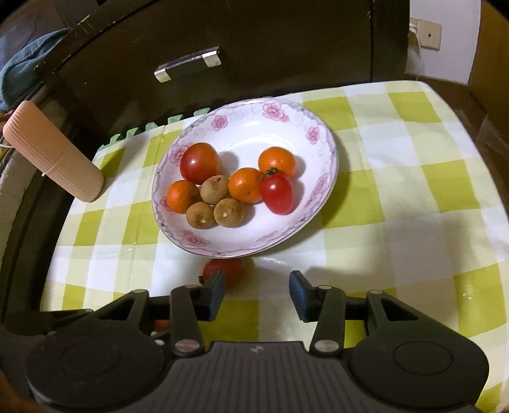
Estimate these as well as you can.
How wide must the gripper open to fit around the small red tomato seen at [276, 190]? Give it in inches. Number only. 1.0
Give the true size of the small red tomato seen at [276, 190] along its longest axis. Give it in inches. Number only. 1.5
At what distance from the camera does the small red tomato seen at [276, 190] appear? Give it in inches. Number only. 7.2
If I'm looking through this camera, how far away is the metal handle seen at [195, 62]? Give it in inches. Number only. 9.0
